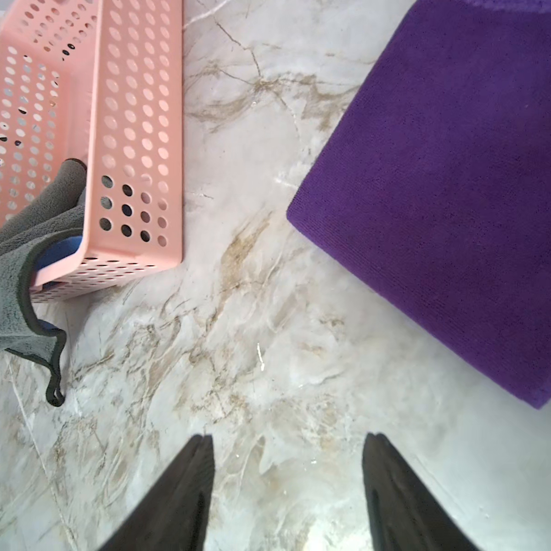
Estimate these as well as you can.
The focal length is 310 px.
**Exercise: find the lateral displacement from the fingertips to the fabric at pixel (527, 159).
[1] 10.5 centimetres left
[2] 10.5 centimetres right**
2

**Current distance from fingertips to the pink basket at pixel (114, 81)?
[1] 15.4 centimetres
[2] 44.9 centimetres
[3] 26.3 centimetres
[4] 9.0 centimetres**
3

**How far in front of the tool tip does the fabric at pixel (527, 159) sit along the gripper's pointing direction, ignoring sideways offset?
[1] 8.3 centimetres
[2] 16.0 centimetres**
1

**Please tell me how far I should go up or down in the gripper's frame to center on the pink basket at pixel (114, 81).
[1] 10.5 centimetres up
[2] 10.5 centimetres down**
1

